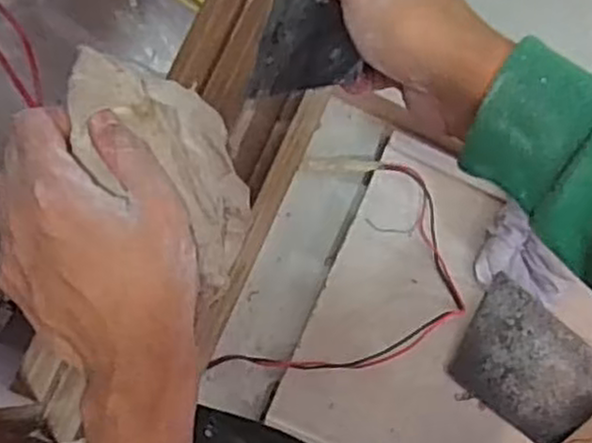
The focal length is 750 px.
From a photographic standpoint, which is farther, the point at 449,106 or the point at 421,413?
the point at 421,413

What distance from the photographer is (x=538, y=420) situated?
623 mm

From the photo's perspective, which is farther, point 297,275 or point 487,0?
point 297,275

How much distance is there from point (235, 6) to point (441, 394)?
35.9 centimetres

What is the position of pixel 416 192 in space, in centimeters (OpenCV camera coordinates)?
(10.7, -2.4, 65.9)

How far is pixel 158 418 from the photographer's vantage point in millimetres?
354

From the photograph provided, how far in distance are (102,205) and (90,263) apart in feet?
0.093

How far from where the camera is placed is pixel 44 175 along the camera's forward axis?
14.39 inches

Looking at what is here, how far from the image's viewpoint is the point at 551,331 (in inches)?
24.74

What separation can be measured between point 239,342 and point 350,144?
0.688 feet

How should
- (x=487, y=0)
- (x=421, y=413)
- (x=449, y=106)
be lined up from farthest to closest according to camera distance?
1. (x=421, y=413)
2. (x=487, y=0)
3. (x=449, y=106)

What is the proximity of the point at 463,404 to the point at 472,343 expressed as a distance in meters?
0.054

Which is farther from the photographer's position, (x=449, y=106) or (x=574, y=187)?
(x=449, y=106)

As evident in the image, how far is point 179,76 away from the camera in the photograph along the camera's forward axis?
0.442 metres

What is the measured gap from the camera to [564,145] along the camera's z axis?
315 mm

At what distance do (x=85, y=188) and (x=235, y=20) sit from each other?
0.491 feet

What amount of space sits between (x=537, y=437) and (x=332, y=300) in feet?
0.712

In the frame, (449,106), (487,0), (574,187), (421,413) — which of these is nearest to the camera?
(574,187)

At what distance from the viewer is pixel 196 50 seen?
0.448 metres

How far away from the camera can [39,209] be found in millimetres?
366

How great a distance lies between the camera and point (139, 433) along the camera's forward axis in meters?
0.351

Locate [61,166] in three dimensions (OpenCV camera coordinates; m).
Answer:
(-0.109, -0.024, 0.371)

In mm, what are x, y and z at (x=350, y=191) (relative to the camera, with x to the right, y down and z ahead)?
(51, -25, 678)
